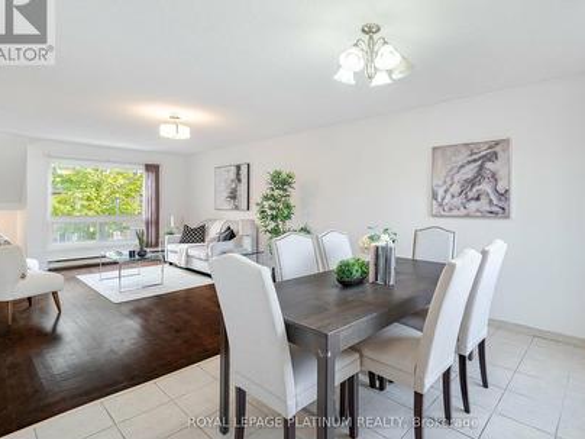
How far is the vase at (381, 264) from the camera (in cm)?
209.8
